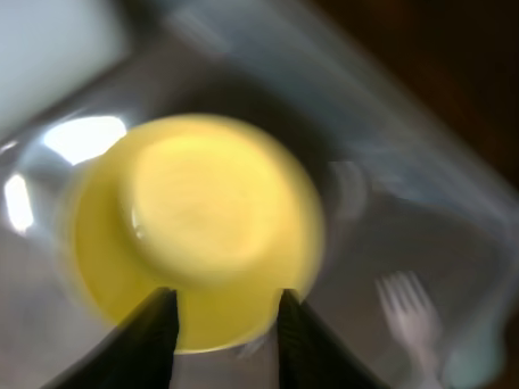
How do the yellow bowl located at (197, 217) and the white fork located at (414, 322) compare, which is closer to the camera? The yellow bowl
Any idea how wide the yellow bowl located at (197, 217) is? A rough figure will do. 14 cm
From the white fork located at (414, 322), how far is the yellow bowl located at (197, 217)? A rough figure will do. 17 cm
